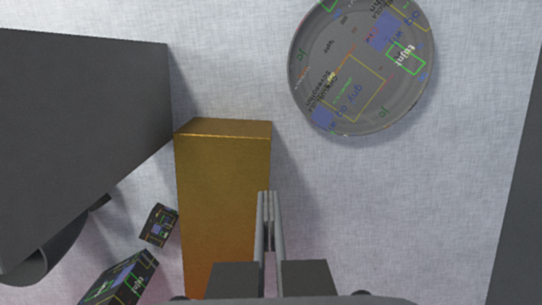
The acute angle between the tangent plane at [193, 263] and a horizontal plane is 0°.
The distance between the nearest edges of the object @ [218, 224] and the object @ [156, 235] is 0.03 meters.
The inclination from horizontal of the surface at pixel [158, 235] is 0°.
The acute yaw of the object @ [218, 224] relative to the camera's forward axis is 1°.
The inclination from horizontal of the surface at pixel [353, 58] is 0°.
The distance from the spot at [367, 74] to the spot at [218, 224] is 0.25 meters.
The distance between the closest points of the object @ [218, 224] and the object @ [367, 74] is 0.04 meters.
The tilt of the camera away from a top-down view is 20°.
